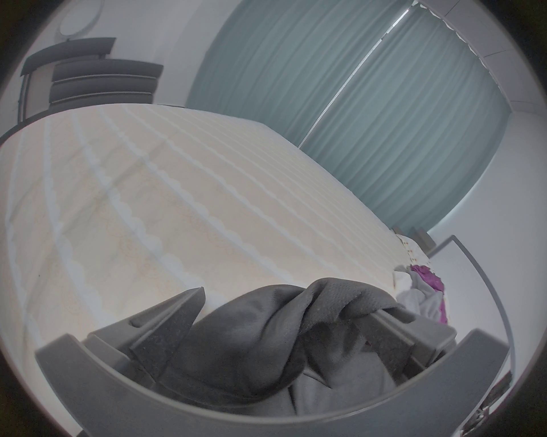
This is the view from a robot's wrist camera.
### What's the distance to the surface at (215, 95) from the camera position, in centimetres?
131.5 centimetres.

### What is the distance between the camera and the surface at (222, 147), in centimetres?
34.9 centimetres.

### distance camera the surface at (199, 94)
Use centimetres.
135.4 centimetres.

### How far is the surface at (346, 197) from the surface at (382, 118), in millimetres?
940 millimetres.

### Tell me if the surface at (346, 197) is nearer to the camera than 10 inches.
Nope.

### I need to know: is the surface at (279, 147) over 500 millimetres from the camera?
Yep.

